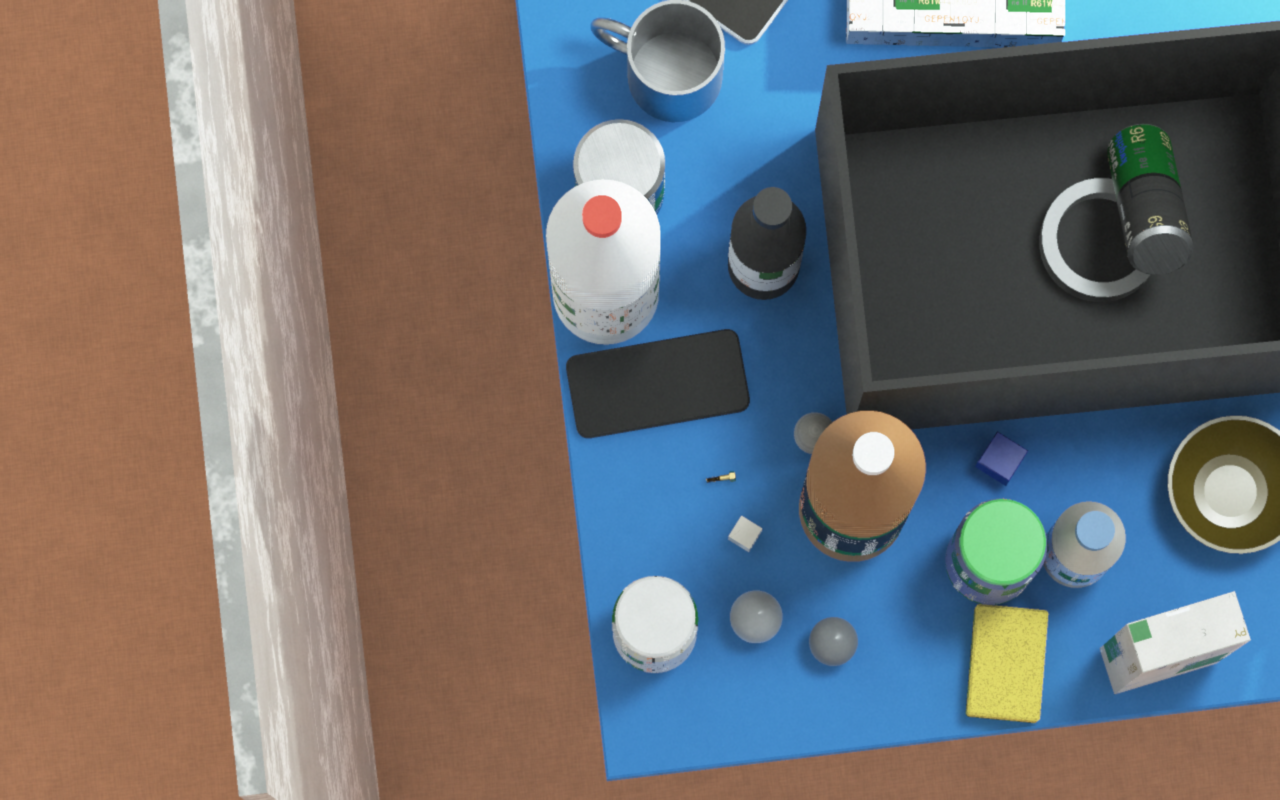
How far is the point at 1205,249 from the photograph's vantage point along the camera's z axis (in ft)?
10.853

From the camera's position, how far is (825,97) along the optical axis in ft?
10.376

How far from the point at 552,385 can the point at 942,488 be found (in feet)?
3.351

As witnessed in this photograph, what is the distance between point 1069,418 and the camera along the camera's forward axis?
3288mm

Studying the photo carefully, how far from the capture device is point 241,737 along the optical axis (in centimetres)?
282.9

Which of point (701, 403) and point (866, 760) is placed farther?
point (866, 760)

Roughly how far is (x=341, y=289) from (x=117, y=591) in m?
0.399

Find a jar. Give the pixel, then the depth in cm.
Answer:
(996,551), 313.7 cm

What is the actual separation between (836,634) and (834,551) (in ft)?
0.221

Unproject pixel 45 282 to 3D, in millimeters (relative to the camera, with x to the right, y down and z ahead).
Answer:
(-635, -125, 4256)

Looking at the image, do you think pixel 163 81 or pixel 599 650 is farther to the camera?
pixel 163 81

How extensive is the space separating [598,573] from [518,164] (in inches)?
42.81

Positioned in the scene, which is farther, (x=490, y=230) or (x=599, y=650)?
(x=490, y=230)

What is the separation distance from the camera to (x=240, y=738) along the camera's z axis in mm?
2829

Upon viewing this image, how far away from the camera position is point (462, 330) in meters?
4.247

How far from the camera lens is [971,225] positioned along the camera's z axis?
331.1 centimetres

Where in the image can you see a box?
[1174, 642]

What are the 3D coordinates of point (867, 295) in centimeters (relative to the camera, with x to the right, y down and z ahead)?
(18.8, -8.7, 330.2)

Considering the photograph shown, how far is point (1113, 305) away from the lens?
330.0 centimetres
